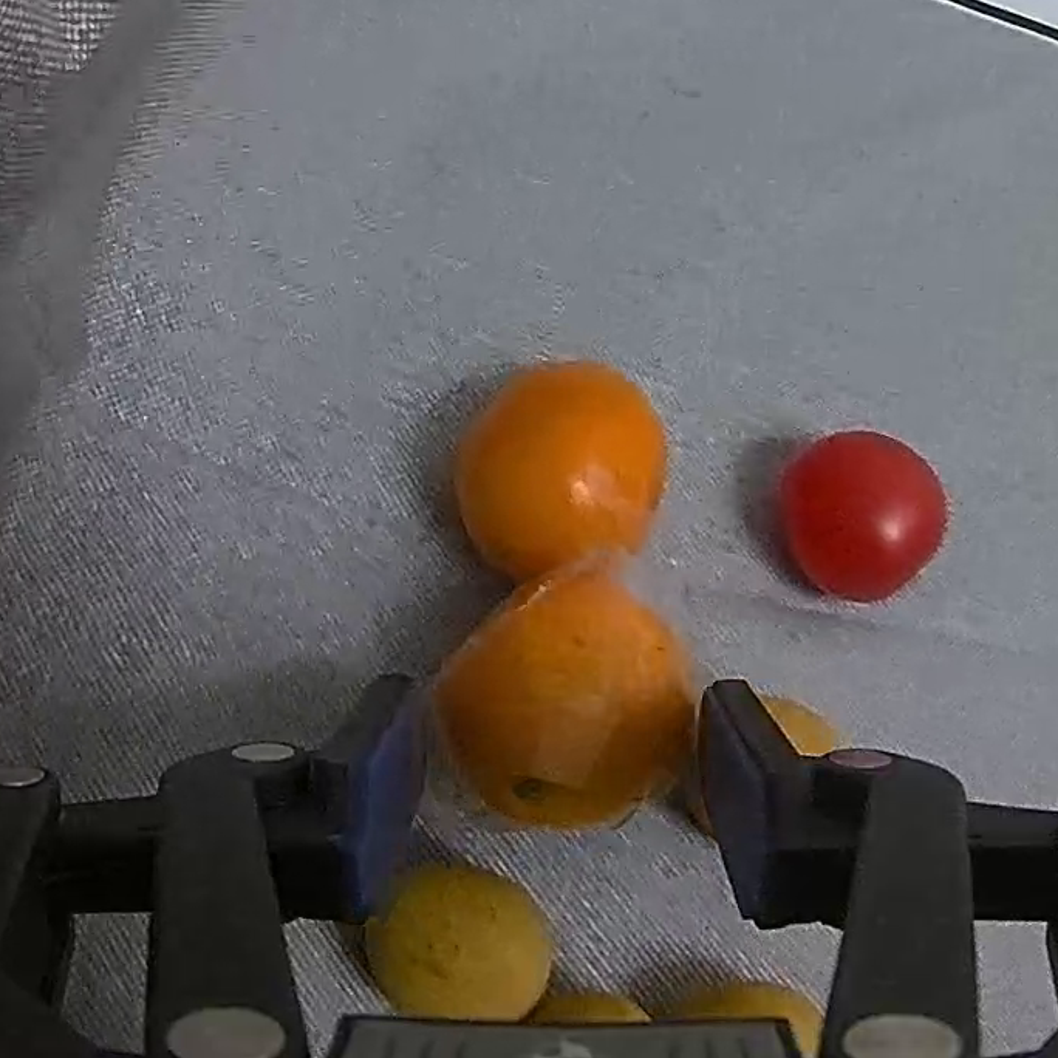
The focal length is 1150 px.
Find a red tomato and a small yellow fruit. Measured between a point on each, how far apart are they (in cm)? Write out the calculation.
Red tomato: at (863, 505), depth ≈ 20.4 cm
Small yellow fruit: at (460, 938), depth ≈ 15.1 cm
Gap across the image ≈ 9.0 cm
Depth gap = 20.4 − 15.1 = 5.3 cm
Total distance = √(gap across the image² + depth gap²) = √(9.0² + 5.3²) = 10.4 cm
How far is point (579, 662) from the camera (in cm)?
15.1
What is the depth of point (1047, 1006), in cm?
18.5
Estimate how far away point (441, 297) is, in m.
0.221
